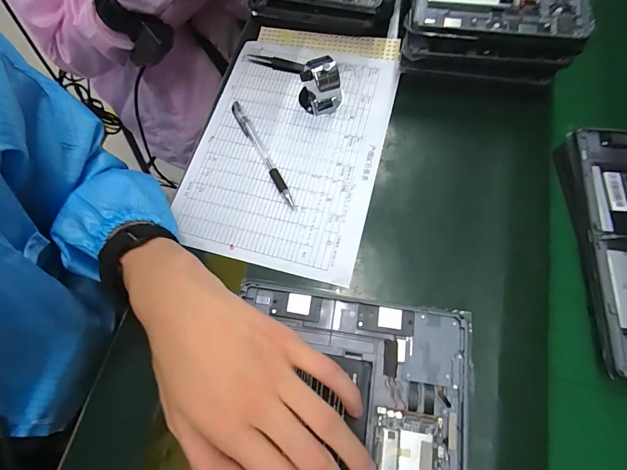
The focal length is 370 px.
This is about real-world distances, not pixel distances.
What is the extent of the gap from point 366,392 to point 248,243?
0.194 m

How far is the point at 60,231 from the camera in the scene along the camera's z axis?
280 mm

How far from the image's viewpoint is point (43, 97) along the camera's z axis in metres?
0.258

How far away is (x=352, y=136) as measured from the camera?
43.4 cm

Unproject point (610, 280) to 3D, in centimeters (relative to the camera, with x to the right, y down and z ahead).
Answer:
(26.9, 4.1, 35.1)

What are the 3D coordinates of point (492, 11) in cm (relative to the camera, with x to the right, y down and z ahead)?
(18.3, -23.1, 39.2)

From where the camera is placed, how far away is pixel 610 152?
0.404m

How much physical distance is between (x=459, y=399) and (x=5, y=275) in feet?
1.014

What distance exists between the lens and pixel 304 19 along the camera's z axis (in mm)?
485

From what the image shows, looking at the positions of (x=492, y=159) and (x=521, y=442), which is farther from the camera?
(x=492, y=159)

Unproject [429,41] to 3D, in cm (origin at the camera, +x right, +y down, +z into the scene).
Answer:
(12.3, -20.7, 40.3)

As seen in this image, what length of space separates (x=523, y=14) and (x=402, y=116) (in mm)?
149

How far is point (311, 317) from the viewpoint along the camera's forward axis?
0.273m

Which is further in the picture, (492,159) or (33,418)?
(492,159)

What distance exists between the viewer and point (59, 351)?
11.06 inches

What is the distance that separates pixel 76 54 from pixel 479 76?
51.9 centimetres

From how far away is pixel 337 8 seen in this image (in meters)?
0.456

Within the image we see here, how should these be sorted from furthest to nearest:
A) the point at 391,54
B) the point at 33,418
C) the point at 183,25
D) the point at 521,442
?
the point at 183,25
the point at 391,54
the point at 521,442
the point at 33,418

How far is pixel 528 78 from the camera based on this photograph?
1.378 feet

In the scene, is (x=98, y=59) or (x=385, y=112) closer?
(x=385, y=112)

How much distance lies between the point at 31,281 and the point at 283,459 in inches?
8.12

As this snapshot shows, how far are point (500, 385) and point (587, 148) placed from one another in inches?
10.52

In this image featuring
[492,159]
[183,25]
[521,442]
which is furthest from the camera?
[183,25]
